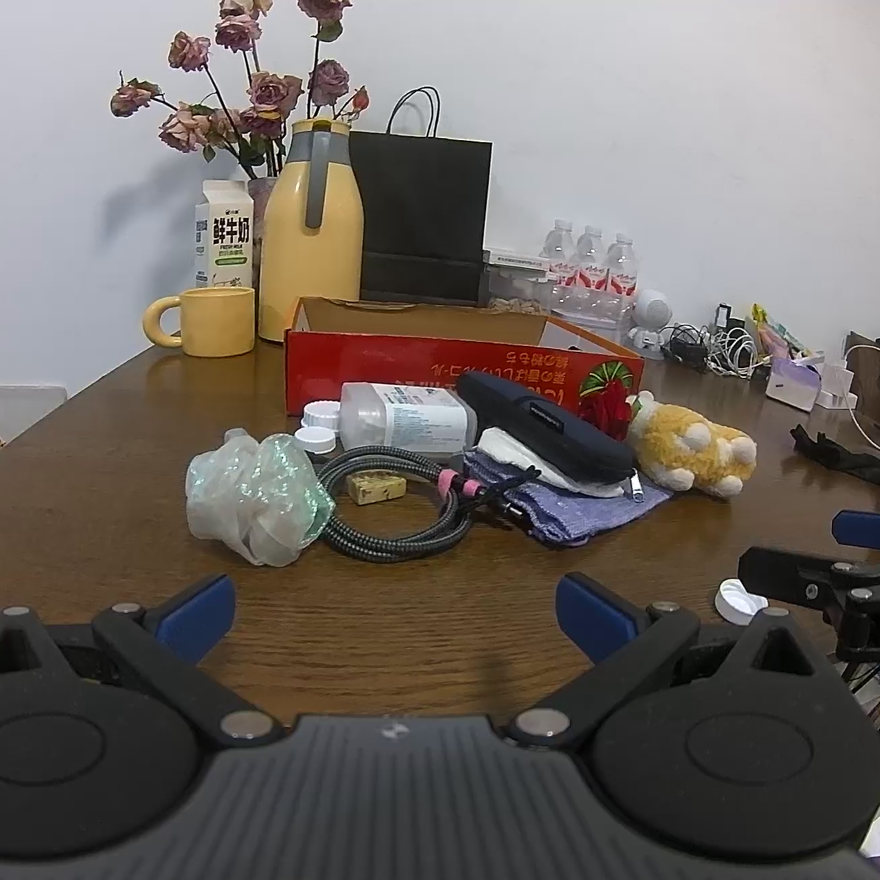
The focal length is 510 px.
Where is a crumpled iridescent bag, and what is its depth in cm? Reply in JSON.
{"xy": [254, 497], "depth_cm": 21.3}
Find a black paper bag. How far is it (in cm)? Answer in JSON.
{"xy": [420, 216], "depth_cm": 72.4}
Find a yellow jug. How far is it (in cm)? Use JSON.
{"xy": [310, 230], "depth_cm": 58.6}
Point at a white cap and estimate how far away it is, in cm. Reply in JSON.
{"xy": [736, 601], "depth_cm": 20.4}
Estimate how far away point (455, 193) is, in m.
0.704
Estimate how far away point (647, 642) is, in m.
0.079
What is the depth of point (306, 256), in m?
0.600
